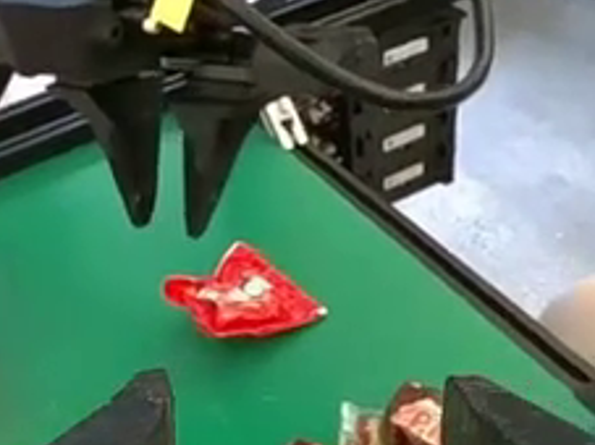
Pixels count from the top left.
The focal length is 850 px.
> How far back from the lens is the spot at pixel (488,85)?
87.3 in
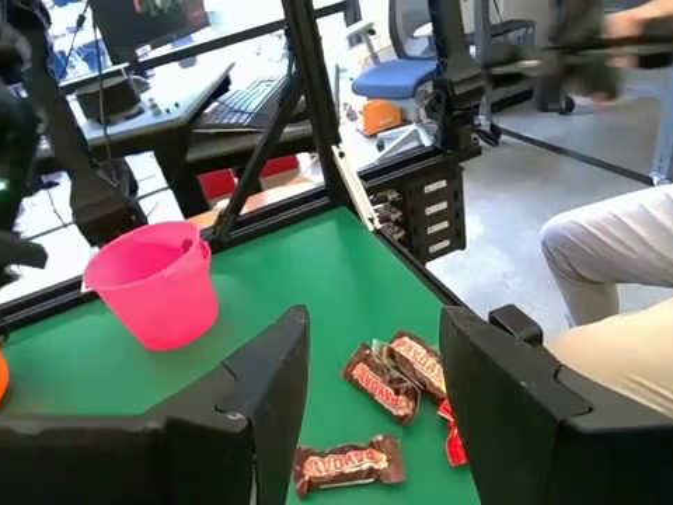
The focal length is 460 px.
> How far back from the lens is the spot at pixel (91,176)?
24.9 in
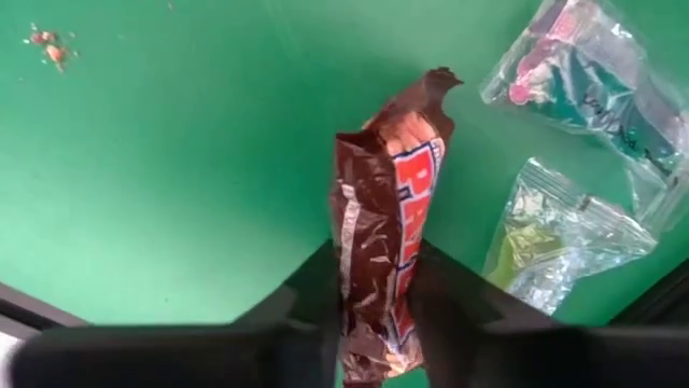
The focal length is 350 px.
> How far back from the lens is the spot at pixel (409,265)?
3.2 in
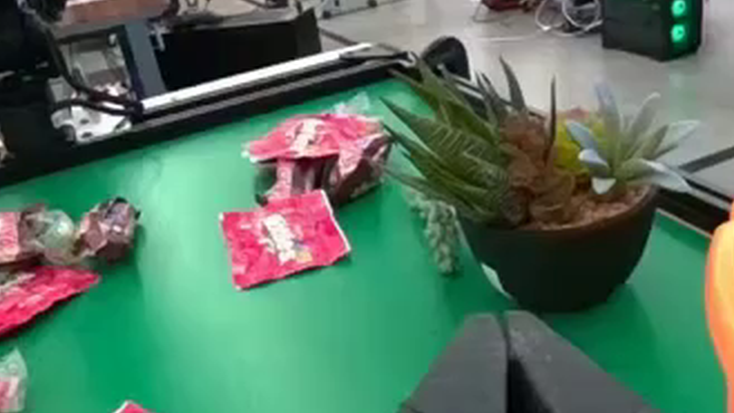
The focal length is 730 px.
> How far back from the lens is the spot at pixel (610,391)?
3.0 in
